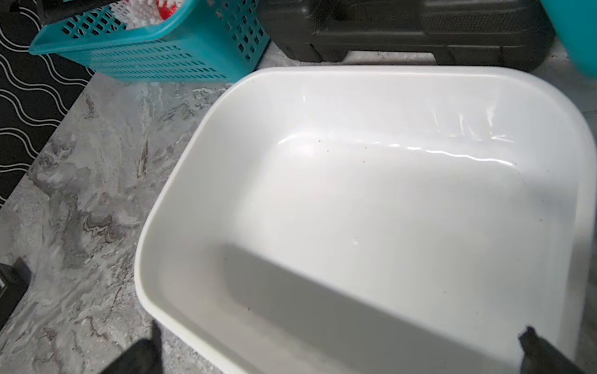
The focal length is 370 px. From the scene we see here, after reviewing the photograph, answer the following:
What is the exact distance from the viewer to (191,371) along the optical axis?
0.277m

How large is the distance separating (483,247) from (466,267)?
0.045ft

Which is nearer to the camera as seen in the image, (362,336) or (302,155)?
(362,336)

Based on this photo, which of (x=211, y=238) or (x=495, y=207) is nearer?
(x=495, y=207)

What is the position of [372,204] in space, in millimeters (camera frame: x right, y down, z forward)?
(51, 10, 242)

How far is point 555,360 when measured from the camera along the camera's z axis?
7.7 cm

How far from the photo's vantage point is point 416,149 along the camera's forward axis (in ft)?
0.774

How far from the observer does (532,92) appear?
0.148 meters

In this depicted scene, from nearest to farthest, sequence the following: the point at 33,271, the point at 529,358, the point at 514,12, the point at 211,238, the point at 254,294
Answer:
the point at 529,358 < the point at 514,12 < the point at 254,294 < the point at 211,238 < the point at 33,271

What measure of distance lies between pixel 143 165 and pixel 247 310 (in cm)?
23.6

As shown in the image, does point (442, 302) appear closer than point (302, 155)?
Yes

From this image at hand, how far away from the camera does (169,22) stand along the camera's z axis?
0.305 m

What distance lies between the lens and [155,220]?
0.263 metres

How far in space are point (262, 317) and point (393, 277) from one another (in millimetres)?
96

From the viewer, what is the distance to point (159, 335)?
30.8 centimetres

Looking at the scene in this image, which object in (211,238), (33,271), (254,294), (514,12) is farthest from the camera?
(33,271)

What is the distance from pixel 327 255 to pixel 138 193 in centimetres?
25.2

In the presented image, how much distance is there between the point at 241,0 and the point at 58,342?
33.8cm

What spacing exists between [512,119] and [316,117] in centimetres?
14.2

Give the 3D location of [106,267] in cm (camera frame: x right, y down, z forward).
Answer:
(-18.1, 6.9, 38.6)

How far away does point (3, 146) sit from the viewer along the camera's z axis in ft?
2.119

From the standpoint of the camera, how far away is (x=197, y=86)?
444mm

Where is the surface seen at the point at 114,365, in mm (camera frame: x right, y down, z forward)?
(-40, 37, 92)
